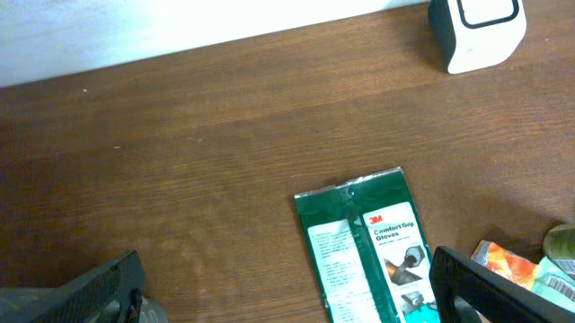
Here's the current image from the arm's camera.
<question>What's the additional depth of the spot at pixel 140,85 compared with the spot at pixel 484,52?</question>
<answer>I'd say 0.082 m.</answer>
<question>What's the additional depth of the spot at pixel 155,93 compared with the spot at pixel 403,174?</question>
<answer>I'd say 0.083 m.</answer>
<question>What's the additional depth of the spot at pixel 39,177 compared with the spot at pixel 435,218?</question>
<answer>I'd say 0.074 m.</answer>
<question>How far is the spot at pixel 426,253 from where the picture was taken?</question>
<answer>0.337 m.</answer>
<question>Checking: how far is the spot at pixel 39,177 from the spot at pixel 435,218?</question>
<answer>Roughly 0.566 m in a straight line.</answer>
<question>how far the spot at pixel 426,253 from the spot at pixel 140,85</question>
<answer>Roughly 0.481 m in a straight line.</answer>
